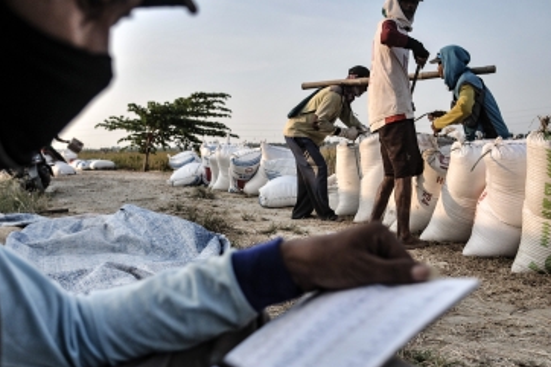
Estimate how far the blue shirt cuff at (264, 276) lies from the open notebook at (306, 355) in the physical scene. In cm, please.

14.1 centimeters

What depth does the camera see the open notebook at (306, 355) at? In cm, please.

60.8 centimeters

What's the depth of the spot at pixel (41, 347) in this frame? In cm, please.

73.4 centimeters

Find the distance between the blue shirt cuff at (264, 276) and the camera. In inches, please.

28.9 inches

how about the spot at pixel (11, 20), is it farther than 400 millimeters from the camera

yes

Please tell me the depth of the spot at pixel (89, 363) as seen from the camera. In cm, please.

76.5 centimeters

